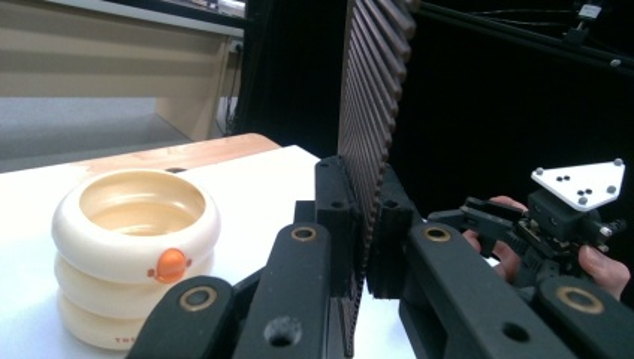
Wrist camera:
Between the spot at pixel <509, 129> and the spot at pixel <266, 108>, the one more in the foreground is the spot at pixel <509, 129>.
Between the spot at pixel <87, 175> and the spot at pixel <66, 84>, the one more in the foreground is the spot at pixel <87, 175>.
Between the spot at pixel <130, 78> and the spot at pixel <32, 47>, the one more in the foreground is the spot at pixel <32, 47>.
